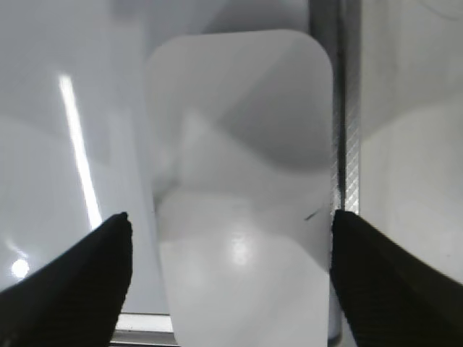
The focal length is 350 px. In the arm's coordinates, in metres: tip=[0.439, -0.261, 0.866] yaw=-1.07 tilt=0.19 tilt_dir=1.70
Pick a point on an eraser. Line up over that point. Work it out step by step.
Eraser: at (239, 181)
Where the gripper would land: (230, 233)
Offset right in the image ≈ 0.003 m
Offset up in the image ≈ 0.019 m
Image right, in the arm's axes = (cos(yaw), sin(yaw)) = (cos(-1.07), sin(-1.07)) = (0.480, -0.877)
Image up, in the arm's axes = (-sin(yaw), cos(yaw)) = (0.877, 0.480)
Move = offset right × image right + offset up × image up = 0.003 × (0.480, -0.877) + 0.019 × (0.877, 0.480) = (0.018, 0.006) m
New position = tip + move = (0.439, -0.261) + (0.018, 0.006) = (0.457, -0.255) m
Length of the move = √(0.018² + 0.006²) = 0.019 m
Lined up before moving (within 0.02 m)? 0.019 < 0.02, so yes
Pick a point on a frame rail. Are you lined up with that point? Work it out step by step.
Frame rail: at (344, 108)
Where the gripper would land: (230, 233)
Offset right in the image ≈ 0.039 m
Offset up in the image ≈ 0.037 m
Image right, in the arm's axes = (cos(yaw), sin(yaw)) = (cos(-1.07), sin(-1.07)) = (0.480, -0.877)
Image up, in the arm's axes = (-sin(yaw), cos(yaw)) = (0.877, 0.480)
Move = offset right × image right + offset up × image up = 0.039 × (0.480, -0.877) + 0.037 × (0.877, 0.480) = (0.051, -0.016) m
New position = tip + move = (0.439, -0.261) + (0.051, -0.016) = (0.490, -0.277) m
Length of the move = √(0.051² + (-0.016)²) = 0.053 m
Lined up (within 0.02 m)? 0.053 ≥ 0.02, so no
